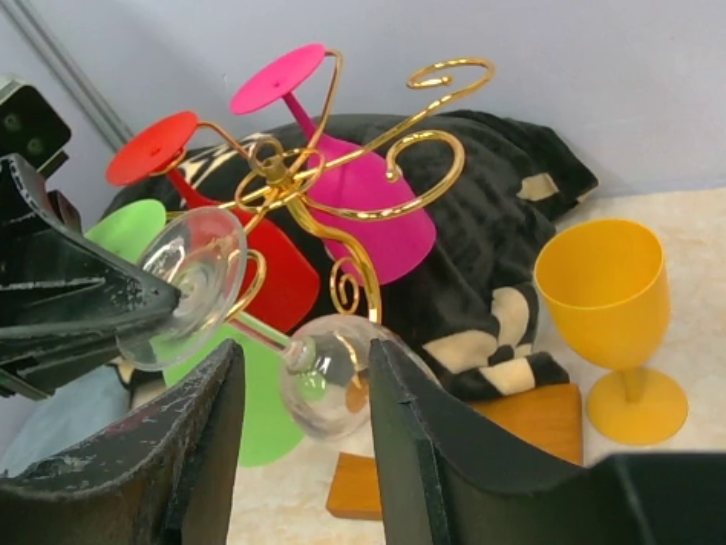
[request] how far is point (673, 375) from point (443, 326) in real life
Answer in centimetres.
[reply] Going straight from point (443, 326) to point (673, 375) covers 19 cm.
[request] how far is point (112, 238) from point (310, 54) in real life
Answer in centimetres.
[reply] Going straight from point (310, 54) to point (112, 238) covers 18 cm.
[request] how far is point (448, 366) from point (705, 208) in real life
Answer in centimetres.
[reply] Going straight from point (705, 208) to point (448, 366) covers 32 cm.
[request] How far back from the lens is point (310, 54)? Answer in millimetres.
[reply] The depth of point (310, 54) is 402 mm.
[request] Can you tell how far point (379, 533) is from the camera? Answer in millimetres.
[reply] Seen from the camera, point (379, 533) lies at a depth of 511 mm.
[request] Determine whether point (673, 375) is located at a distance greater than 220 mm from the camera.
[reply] Yes.
